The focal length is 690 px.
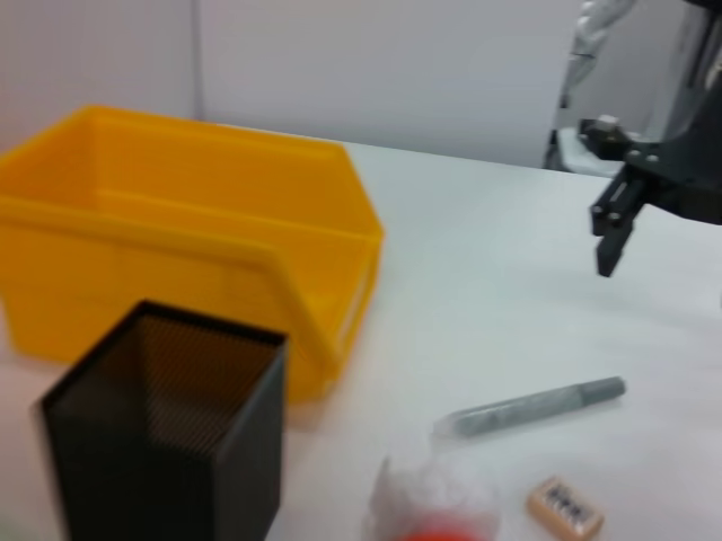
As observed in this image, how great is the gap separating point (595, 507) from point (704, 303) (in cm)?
25.8

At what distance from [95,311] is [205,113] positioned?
1.545 ft

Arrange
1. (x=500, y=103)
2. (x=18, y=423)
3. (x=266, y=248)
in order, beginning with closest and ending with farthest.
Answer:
(x=266, y=248)
(x=18, y=423)
(x=500, y=103)

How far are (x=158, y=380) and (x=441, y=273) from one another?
0.934 feet

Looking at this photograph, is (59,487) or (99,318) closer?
(59,487)

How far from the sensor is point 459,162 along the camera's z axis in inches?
29.20

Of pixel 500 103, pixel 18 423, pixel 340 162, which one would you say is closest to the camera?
pixel 18 423

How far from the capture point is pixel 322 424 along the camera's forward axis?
40.4cm

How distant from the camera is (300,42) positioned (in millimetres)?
757

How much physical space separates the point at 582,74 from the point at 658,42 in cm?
58.5

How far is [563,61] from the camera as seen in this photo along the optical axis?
2.411 feet

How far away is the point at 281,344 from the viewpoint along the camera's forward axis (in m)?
0.296

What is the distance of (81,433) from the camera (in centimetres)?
25.3

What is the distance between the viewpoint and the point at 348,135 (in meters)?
0.805

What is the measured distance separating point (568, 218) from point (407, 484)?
0.398m

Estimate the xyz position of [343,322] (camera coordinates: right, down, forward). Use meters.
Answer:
(-0.006, 0.029, 0.400)

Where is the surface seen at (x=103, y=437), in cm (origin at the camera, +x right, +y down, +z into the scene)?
(-9.0, 6.0, 25.0)

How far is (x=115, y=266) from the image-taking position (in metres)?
0.370

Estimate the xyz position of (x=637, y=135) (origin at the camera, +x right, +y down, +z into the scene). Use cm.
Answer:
(89.5, -43.5, 218.3)

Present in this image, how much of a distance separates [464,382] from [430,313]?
0.246 ft

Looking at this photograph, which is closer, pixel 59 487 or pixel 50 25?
pixel 59 487

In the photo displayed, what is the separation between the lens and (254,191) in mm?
473
